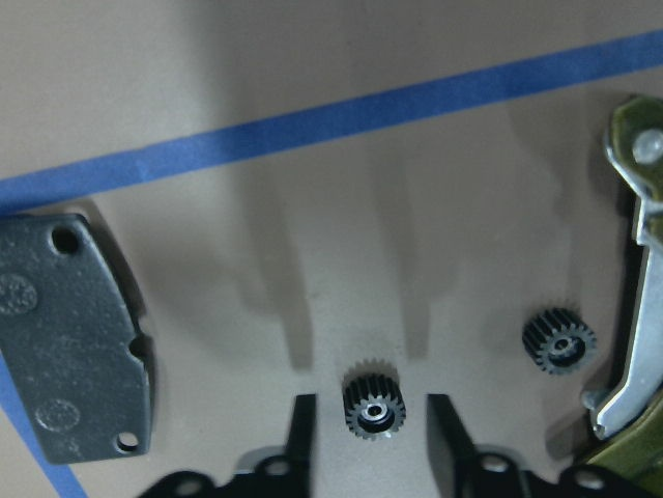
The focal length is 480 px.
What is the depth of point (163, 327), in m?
0.173
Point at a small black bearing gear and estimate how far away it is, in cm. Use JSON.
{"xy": [557, 341], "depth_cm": 18.6}
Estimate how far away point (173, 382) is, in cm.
18.3
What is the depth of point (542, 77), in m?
0.145
